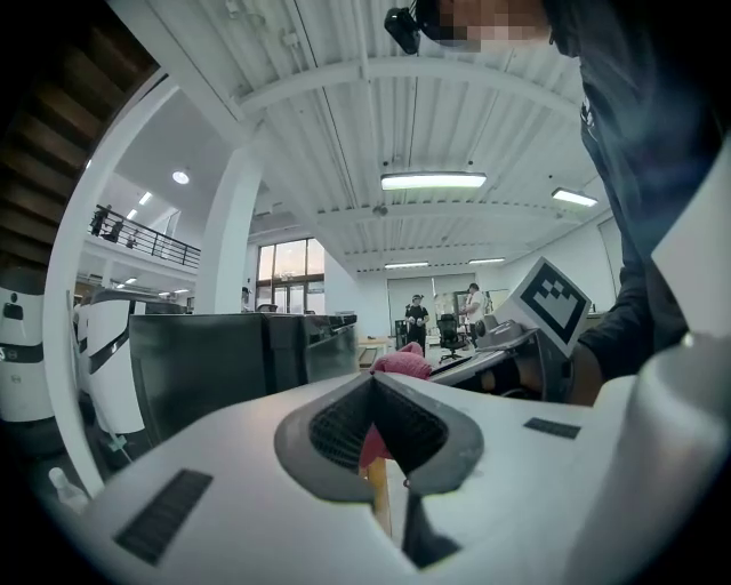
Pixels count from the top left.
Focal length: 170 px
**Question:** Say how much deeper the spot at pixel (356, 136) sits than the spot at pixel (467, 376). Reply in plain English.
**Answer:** About 1.3 metres.

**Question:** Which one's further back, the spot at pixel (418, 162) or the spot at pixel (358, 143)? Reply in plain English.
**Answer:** The spot at pixel (418, 162) is further.

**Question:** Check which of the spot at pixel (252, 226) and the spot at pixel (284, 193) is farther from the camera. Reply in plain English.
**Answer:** The farther one is the spot at pixel (252, 226).

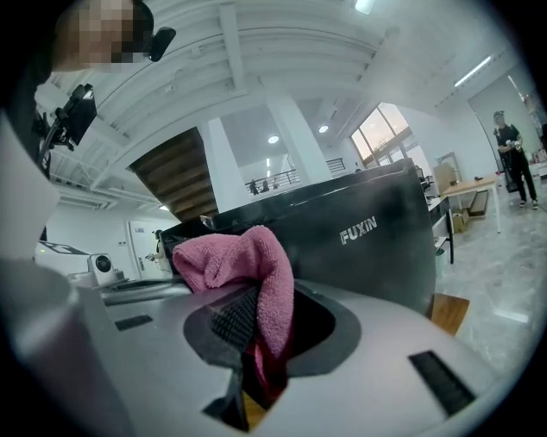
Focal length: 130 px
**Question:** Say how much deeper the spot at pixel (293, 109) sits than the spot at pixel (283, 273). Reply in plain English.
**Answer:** About 1.0 metres.

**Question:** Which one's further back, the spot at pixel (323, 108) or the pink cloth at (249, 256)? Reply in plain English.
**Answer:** The spot at pixel (323, 108) is further.

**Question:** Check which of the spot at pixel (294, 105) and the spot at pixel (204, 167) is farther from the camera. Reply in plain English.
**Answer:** The farther one is the spot at pixel (204, 167).

